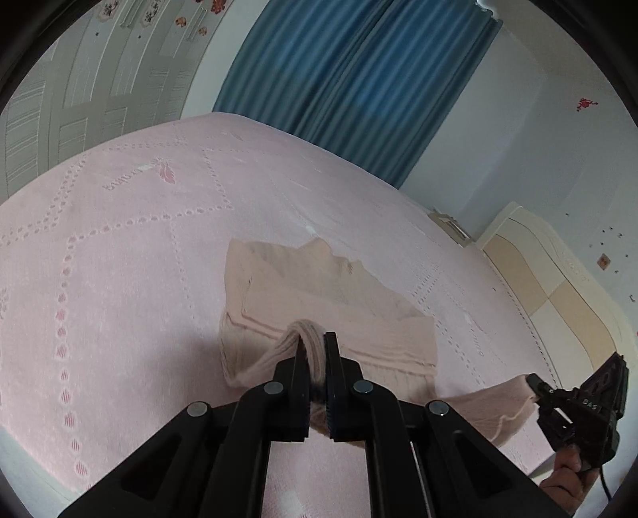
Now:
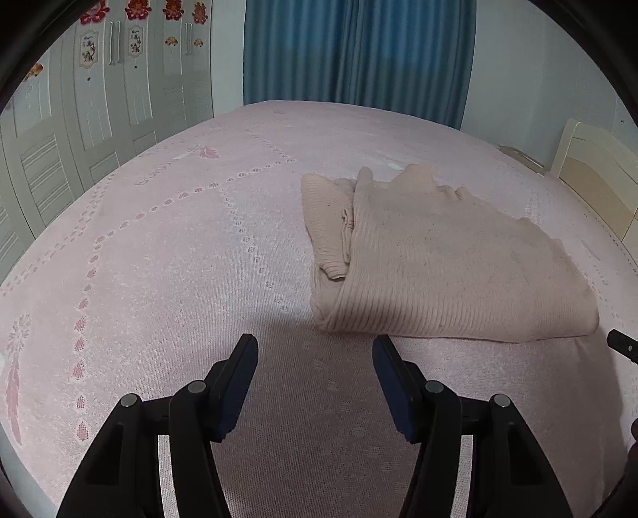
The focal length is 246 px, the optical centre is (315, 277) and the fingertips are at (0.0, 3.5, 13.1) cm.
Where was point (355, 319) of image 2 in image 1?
[244, 359]
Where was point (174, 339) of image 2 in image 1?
[133, 341]
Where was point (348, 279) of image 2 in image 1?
[243, 326]
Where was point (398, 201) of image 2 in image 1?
[295, 269]
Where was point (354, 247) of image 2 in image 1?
[250, 306]
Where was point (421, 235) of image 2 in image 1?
[297, 305]
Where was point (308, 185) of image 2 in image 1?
[231, 249]
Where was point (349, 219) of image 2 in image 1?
[252, 282]
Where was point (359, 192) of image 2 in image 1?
[266, 262]
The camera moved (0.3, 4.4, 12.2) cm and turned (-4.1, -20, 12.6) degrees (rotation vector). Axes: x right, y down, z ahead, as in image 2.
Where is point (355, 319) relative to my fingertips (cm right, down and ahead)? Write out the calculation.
Match in image 1: (244, 359)
Lens distortion: too large to triangulate
Estimated depth ≈ 16.0 cm
Right of the camera = (x - centre x) * depth / focal length = (355 - 315) * 16.0 / 246 = 2.6 cm
Down from the camera = (y - centre y) * depth / focal length = (319 - 277) * 16.0 / 246 = 2.7 cm
From the fingertips = (right, down, depth) - fingertips = (2.6, 2.7, 16.0) - (0.0, 3.5, 13.1) = (2.6, -0.8, 2.9) cm
If I closed now, would that point be between the fingertips? no
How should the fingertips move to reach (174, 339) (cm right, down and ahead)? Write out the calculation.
Match in image 1: (133, 341)
Lens distortion: too large to triangulate
Estimated depth ≈ 15.3 cm
Right of the camera ≈ -10.2 cm
Down from the camera ≈ 4.5 cm
From the fingertips = (right, down, depth) - fingertips = (-10.2, 4.5, 15.3) - (0.0, 3.5, 13.1) = (-10.2, 1.0, 2.2) cm
If I closed now, would that point be between the fingertips? no
